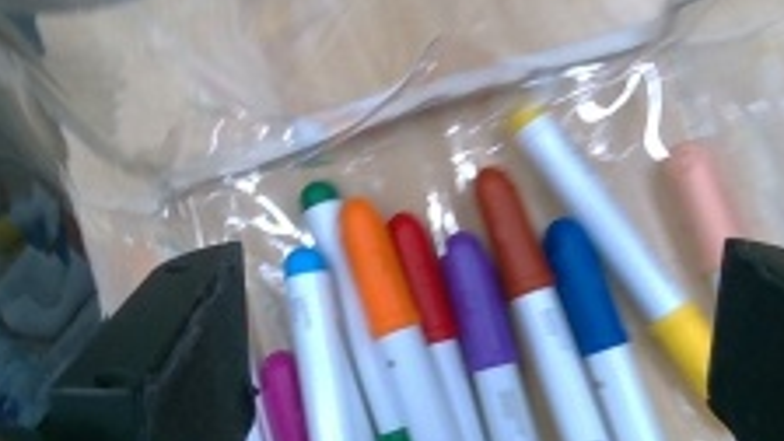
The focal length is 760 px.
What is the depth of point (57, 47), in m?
0.295
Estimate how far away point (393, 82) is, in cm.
28.9
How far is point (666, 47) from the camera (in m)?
0.291
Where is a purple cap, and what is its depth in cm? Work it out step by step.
Location: (484, 337)
Opposite edges: (461, 232), (493, 365)
Apparent span = √((493 − 461)² + (365 − 232)²) = 137 px
Physical span ≈ 4.5 cm
Distance = focal length × physical span / apparent span = 760 × 4.5 / 137 = 25.0 cm
